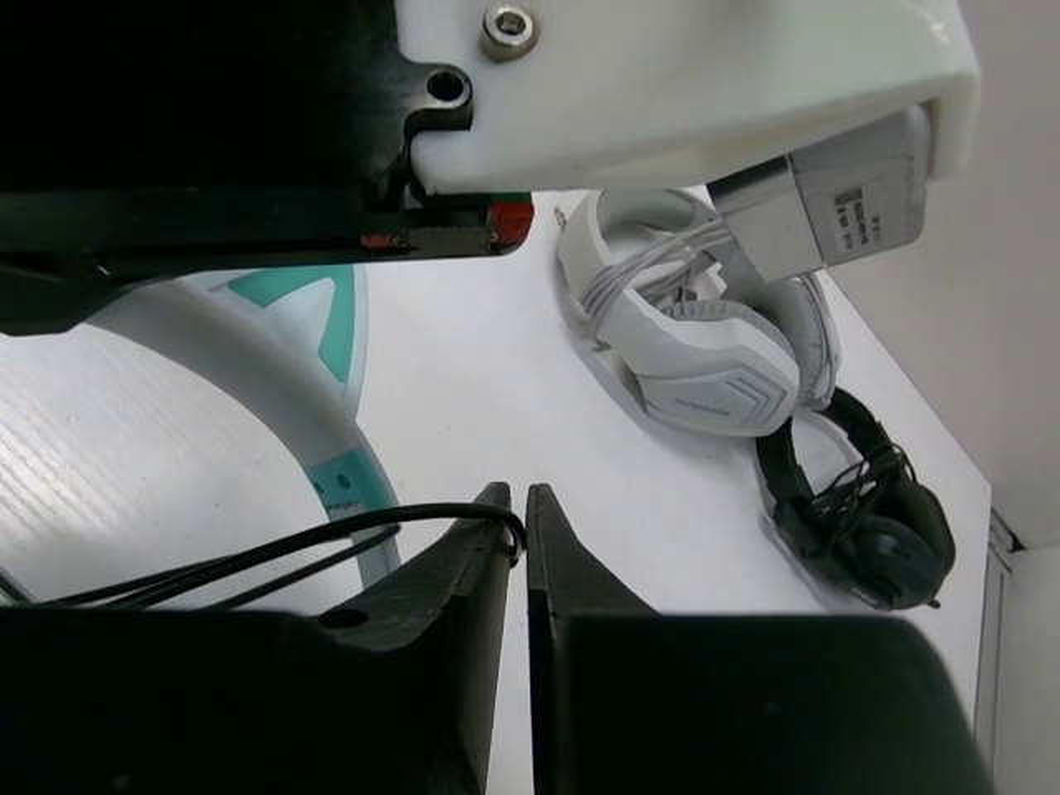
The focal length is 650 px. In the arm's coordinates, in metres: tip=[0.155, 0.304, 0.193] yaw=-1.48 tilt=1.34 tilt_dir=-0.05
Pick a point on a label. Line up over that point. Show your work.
Label: pixel (848, 197)
Spot straight below the gripper: (318, 581)
Gap right in the image: about 0.004 m
Gap up in the image: about 0.018 m
Image right, in the arm's axes = (cos(yaw), sin(yaw)) = (cos(-1.48), sin(-1.48)) = (0.091, -0.996)
Image up, in the arm's axes = (-sin(yaw), cos(yaw)) = (0.996, 0.091)
Move = gap right * image right + gap up * image up = 0.004 * (0.091, -0.996) + 0.018 * (0.996, 0.091) = (0.018, -0.002) m
Goal = tip + move = (0.155, 0.304) + (0.018, -0.002) = (0.173, 0.302) m
Distance to move = sqrt(0.018^2 + (-0.002)^2) = 0.018 m
Lined up to begin with (within 0.02 m)? 0.018 < 0.02, so yes
